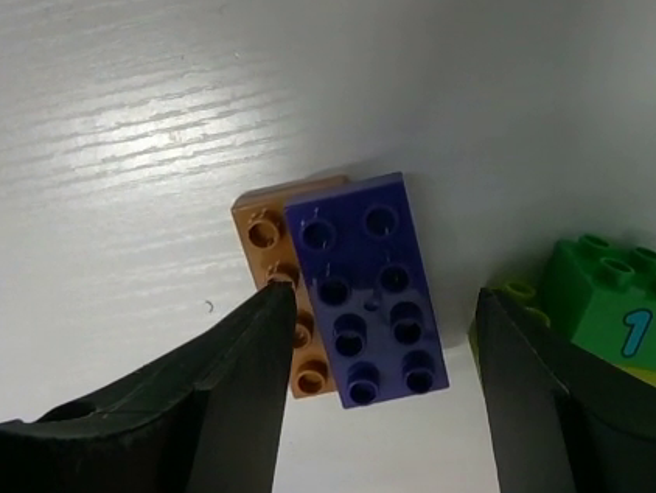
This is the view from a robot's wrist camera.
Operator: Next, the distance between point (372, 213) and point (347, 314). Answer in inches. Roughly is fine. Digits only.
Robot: 1
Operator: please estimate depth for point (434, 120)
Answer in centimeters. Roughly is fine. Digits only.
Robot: 16
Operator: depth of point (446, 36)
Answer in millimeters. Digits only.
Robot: 152
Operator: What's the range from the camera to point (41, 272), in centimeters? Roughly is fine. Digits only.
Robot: 19
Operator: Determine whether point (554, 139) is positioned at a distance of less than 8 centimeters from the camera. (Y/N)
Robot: N
